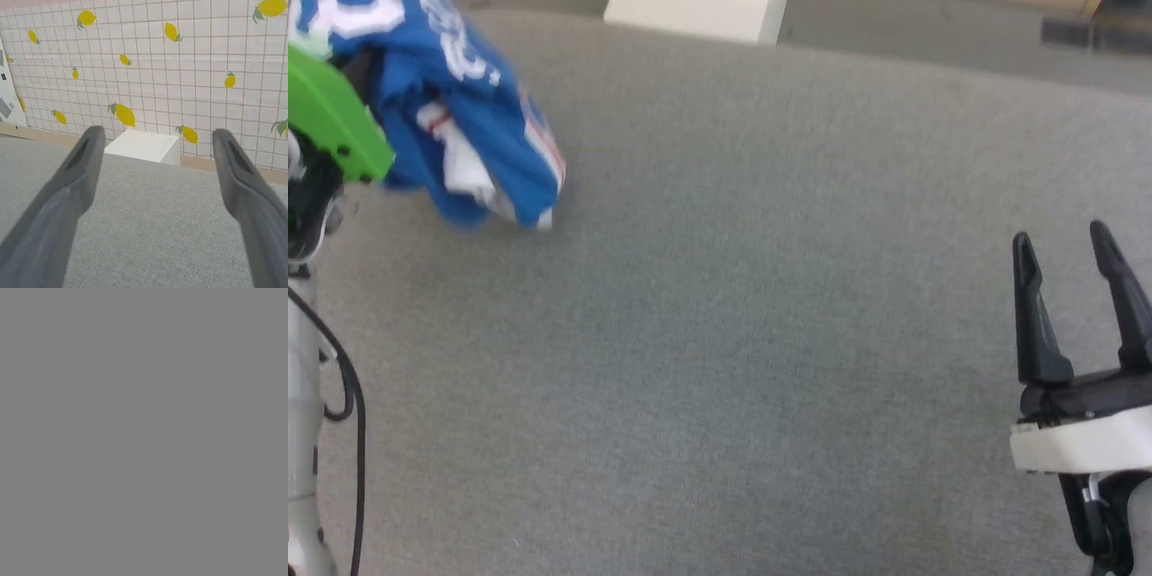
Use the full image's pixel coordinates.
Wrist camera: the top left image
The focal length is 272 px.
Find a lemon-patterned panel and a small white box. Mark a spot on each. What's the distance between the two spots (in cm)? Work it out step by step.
Lemon-patterned panel: pixel (182, 67), depth ≈ 85.4 cm
Small white box: pixel (143, 144), depth ≈ 92.8 cm
Gap in the image plane ≈ 27.8 cm
Depth gap = 92.8 - 85.4 = 7.4 cm
Distance = √(gap in the image plane² + depth gap²) = √(27.8² + 7.4²) = 28.8 cm
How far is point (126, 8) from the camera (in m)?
0.859
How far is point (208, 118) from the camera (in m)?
0.877
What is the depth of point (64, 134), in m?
1.221
